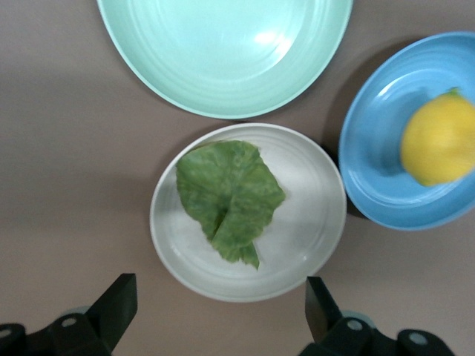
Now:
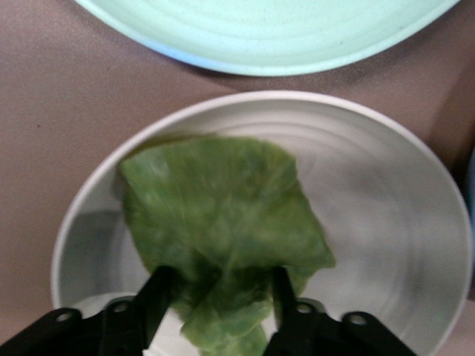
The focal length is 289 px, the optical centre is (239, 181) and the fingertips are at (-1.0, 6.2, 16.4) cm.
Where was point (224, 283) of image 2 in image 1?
[230, 211]
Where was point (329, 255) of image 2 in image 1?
[282, 192]
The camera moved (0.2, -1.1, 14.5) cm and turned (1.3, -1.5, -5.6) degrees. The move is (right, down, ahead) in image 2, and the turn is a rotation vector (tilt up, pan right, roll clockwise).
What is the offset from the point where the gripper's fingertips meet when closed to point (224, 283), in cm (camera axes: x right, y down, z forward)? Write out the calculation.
In image 1: (230, 211)
Lens distortion: small
With the camera's turn undone = (230, 211) rotated by (-1.3, 1.5, 5.6) degrees = (234, 217)
Shift in y = 217 - 283 = -66 px
Pixels from centre = 217 - 181 = 36 px
Depth = (focal length × move down - pixels from centre × move ahead) / shift = (289 × (-1.1) - 36 × 14.5) / (-66) = (-317.9 - 522) / (-66) = -839.9 / (-66) = 12.7 cm
Right of the camera = (x - centre x) × depth / focal length = (224 - 239) × 12.7 / 289 = -0.7 cm
Down from the camera = (y - centre y) × depth / focal length = (283 - 181) × 12.7 / 289 = 4.5 cm
Offset = (right, down, depth) - fingertips = (-0.7, 4.5, 12.7) - (-1.0, 6.2, 16.4) = (0.3, -1.7, -3.7) cm
Would closing now pinch that exact spot? no
